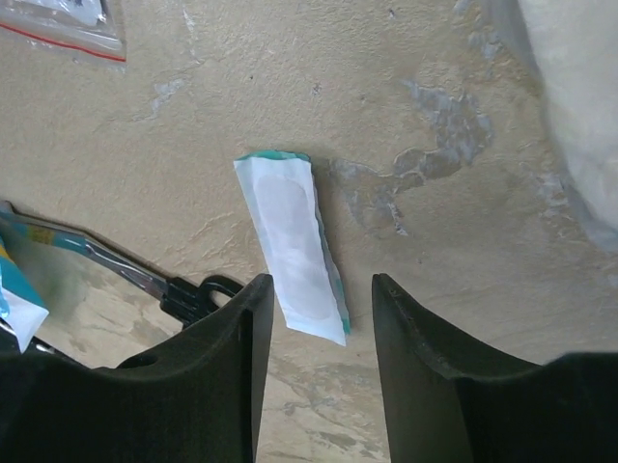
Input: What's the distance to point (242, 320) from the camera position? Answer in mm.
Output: 100 mm
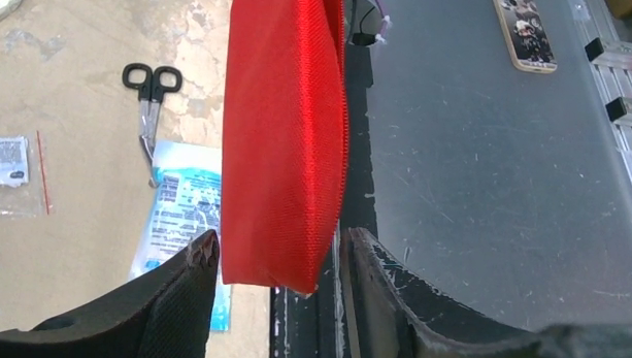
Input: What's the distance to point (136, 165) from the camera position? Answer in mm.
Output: 443 mm
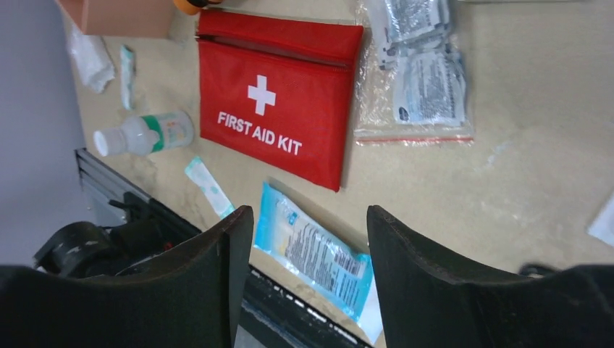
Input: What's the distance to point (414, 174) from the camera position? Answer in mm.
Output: 246 mm
